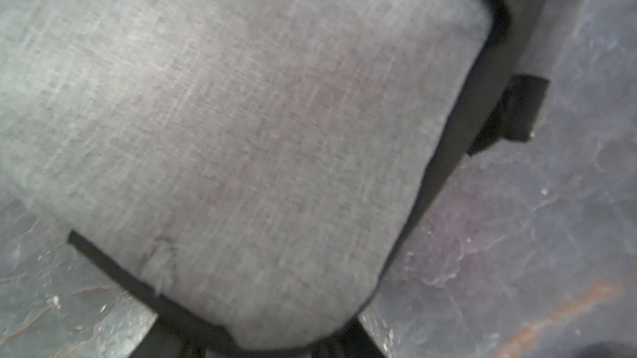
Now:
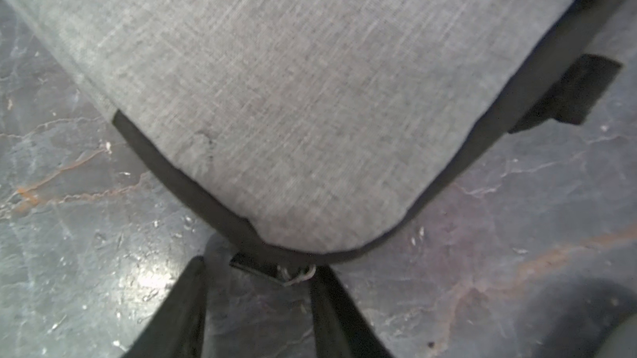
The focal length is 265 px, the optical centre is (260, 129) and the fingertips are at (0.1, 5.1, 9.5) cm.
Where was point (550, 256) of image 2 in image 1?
[521, 335]
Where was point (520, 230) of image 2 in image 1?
[487, 314]
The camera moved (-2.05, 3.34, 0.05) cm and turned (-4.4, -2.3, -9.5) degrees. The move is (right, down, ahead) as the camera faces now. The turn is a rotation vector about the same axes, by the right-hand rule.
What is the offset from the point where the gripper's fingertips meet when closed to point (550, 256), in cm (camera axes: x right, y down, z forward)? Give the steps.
Same point in image 1: (521, 335)
Lens distortion: small
With the camera's turn undone = (521, 335) rotated by (4.4, 2.3, 9.5) degrees = (490, 350)
Disparity in y = 350 − 256 = 94 px
Pixels from centre = 350 − 129 = 221 px
Depth = (focal length × move down − pixels from centre × move ahead) ÷ disparity = (265 × 3.34 − 221 × 0.05) ÷ 94 = (885.1 − 11.05) ÷ 94 = 874.05 ÷ 94 = 9.3 cm
Right of the camera ≈ 10.2 cm
Down from the camera ≈ 4.2 cm
From the fingertips = (right, down, depth) − fingertips = (10.2, 4.2, 9.3) − (0.1, 5.1, 9.5) = (10.1, -0.9, -0.2) cm
Between the fingers? no
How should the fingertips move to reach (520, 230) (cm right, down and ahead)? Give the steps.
Same point in image 1: (487, 314)
Lens distortion: small
With the camera's turn undone = (487, 314) rotated by (4.4, 2.3, 9.5) degrees = (461, 325)
Disparity in y = 325 − 230 = 95 px
Pixels from centre = 325 − 129 = 196 px
Depth = (focal length × move down − pixels from centre × move ahead) ÷ disparity = (265 × 3.34 − 196 × 0.05) ÷ 95 = (885.1 − 9.8) ÷ 95 = 875.3 ÷ 95 = 9.2 cm
Right of the camera ≈ 9.1 cm
Down from the camera ≈ 3.3 cm
From the fingertips = (right, down, depth) − fingertips = (9.1, 3.3, 9.2) − (0.1, 5.1, 9.5) = (9.0, -1.8, -0.3) cm
Between the fingers? no
